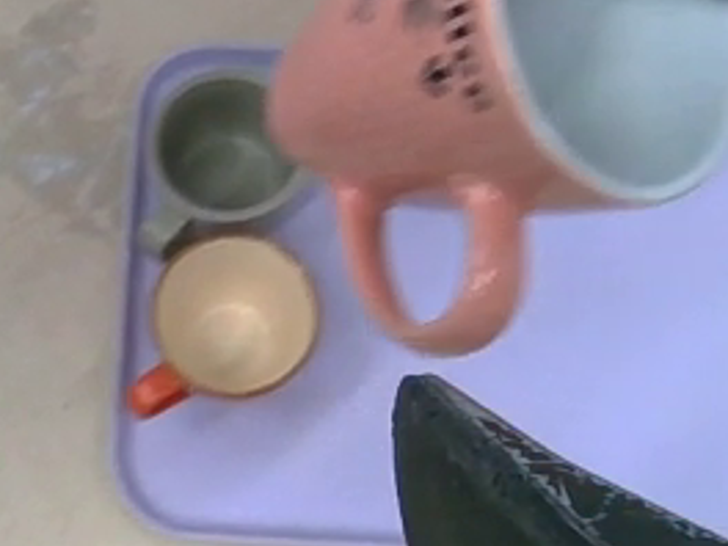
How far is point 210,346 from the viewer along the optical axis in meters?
0.409

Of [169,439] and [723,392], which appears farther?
[723,392]

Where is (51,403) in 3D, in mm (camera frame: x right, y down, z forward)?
(-133, 56, 447)

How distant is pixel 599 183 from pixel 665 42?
2.10 inches

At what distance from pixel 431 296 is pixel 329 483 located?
3.65 inches

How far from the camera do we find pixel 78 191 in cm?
47.4

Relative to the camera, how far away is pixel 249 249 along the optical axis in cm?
41.9

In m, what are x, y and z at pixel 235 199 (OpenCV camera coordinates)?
(-0.057, -0.032, 0.470)

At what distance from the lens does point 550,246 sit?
1.622 ft

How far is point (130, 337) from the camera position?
0.455 m

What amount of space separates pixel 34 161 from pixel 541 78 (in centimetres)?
29.9

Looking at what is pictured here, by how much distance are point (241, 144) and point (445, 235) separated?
9.9cm

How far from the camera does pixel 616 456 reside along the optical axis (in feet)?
1.550

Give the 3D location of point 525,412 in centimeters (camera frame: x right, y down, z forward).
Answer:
(6.5, 5.8, 47.2)

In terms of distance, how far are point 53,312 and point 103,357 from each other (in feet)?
0.098

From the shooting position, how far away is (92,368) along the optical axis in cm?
45.3

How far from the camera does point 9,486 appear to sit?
1.426 ft

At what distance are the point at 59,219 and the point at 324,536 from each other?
0.586 ft

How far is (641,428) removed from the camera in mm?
477
